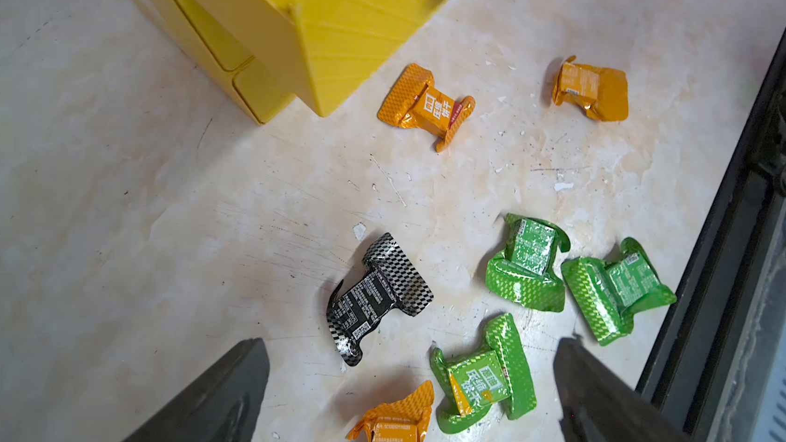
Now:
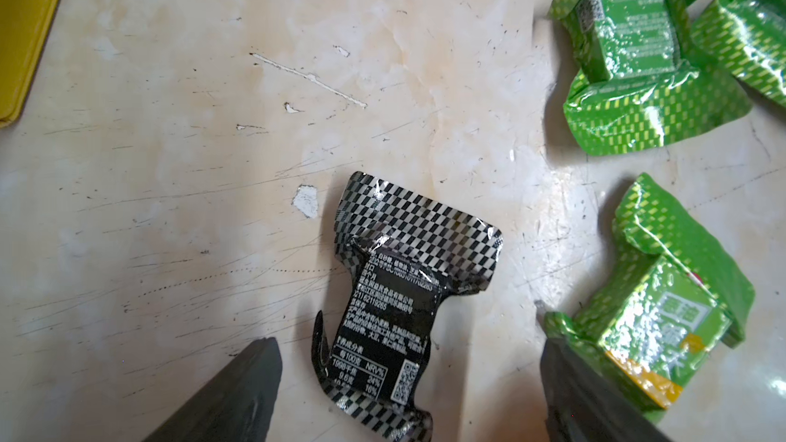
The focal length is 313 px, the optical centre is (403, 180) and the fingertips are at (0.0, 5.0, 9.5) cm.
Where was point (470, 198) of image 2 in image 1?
[429, 275]
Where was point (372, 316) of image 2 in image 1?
[363, 294]
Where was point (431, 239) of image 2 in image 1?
[403, 281]
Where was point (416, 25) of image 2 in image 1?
[446, 185]
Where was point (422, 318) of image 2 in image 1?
[382, 309]
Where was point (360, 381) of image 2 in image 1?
[344, 317]
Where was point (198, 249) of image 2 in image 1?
[304, 222]
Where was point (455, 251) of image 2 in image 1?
[410, 292]
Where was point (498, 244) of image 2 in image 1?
[429, 300]
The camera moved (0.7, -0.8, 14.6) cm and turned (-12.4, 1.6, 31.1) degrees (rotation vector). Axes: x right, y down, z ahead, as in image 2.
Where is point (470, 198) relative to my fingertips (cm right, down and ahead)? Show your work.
Match in image 1: (429, 275)
Lens distortion: small, but non-square pixels can throw off triangulation
Depth by eye ≈ 13.8 cm
Right of the camera = (x − centre x) × depth ÷ focal length = (470 − 403) × 13.8 ÷ 313 = 3.0 cm
Down from the camera = (y − centre y) × depth ÷ focal length = (198 − 180) × 13.8 ÷ 313 = 0.8 cm
From the fingertips = (right, down, depth) − fingertips = (3.0, 0.8, 13.8) − (0.0, 5.0, 9.5) = (3.0, -4.2, 4.3) cm
Between the fingers? no
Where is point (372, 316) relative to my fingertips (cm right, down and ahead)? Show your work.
Match in image 1: (363, 294)
Lens distortion: small
Without the rotation = (363, 294) rotated by (12.4, -1.6, -31.1) degrees = (401, 231)
Disparity in y = 231 − 316 = -85 px
Pixels from centre = 231 − 180 = 51 px
Depth = (focal length × move down − pixels from centre × move ahead) ÷ disparity = (313 × (-0.8) − 51 × 14.6) ÷ (-85) = (-250.4 − 744.6) ÷ (-85) = -995 ÷ (-85) = 11.7 cm
Right of the camera ≈ -1.2 cm
Down from the camera ≈ 4.7 cm
From the fingertips = (right, down, depth) − fingertips = (-1.2, 4.7, 11.7) − (0.0, 5.0, 9.5) = (-1.2, -0.3, 2.2) cm
Between the fingers? no
